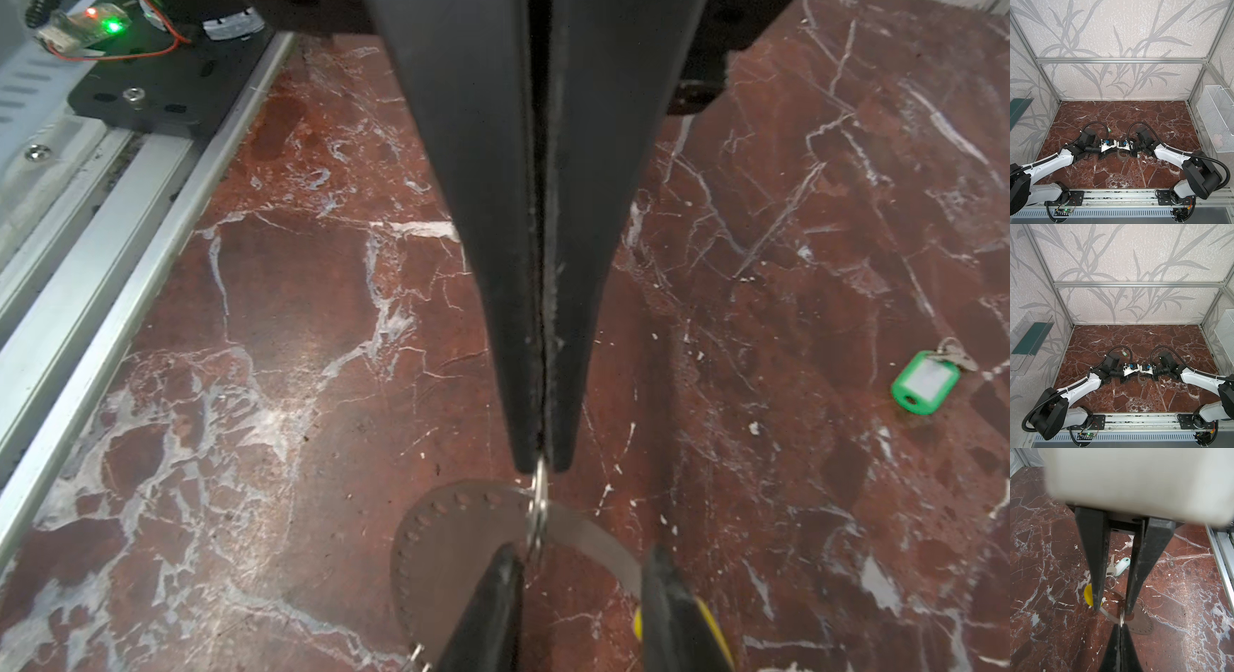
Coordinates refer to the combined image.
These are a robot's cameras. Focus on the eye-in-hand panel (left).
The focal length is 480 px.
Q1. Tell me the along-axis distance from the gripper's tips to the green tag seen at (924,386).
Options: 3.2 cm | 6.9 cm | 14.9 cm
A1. 14.9 cm

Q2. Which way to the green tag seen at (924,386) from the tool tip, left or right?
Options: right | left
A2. right

